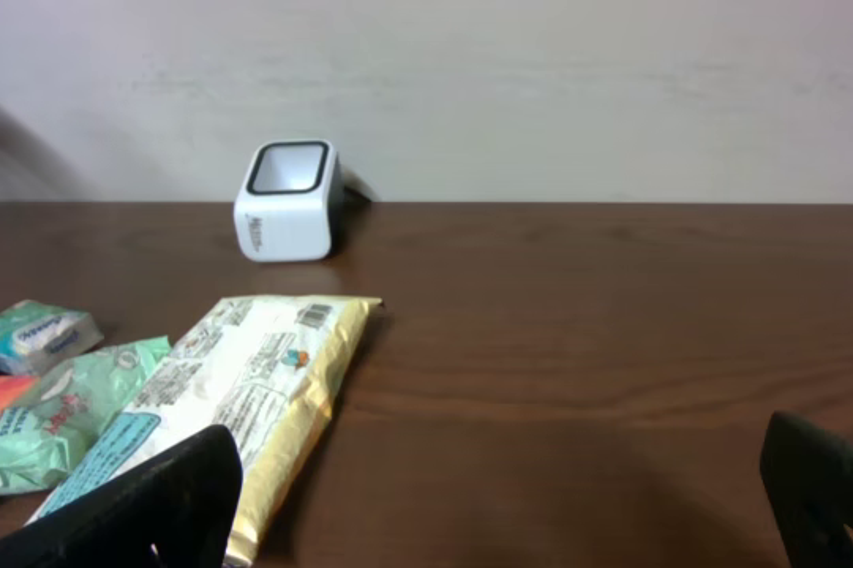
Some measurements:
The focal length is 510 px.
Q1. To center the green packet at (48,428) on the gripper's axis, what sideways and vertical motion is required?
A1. left by 240 mm; down by 114 mm

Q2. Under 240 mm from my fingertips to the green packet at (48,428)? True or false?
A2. false

